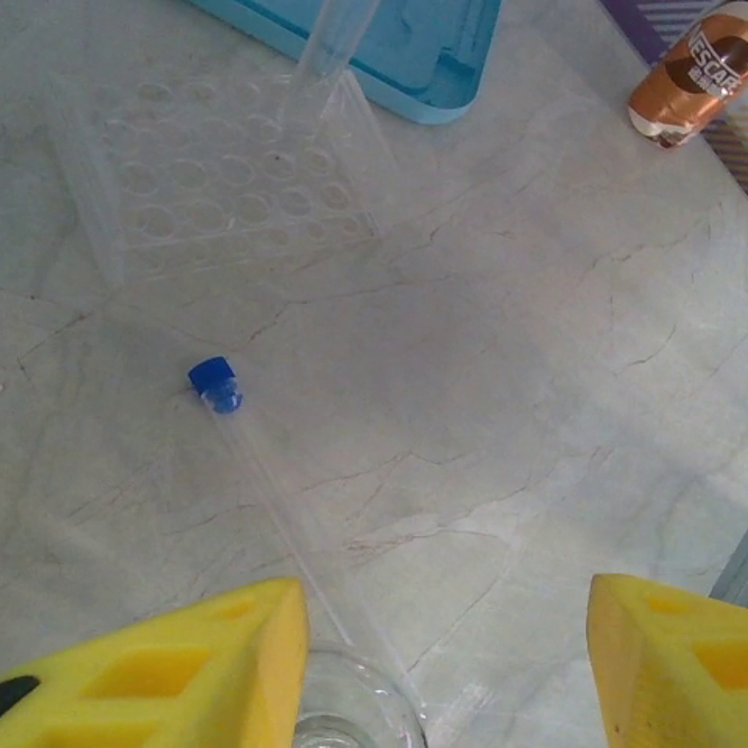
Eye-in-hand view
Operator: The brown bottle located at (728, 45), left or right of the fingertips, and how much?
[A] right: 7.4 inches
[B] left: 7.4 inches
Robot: A
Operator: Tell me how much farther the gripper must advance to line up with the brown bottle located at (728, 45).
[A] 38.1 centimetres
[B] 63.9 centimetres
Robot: A
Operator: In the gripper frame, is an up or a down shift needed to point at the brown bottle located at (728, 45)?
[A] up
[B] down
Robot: A
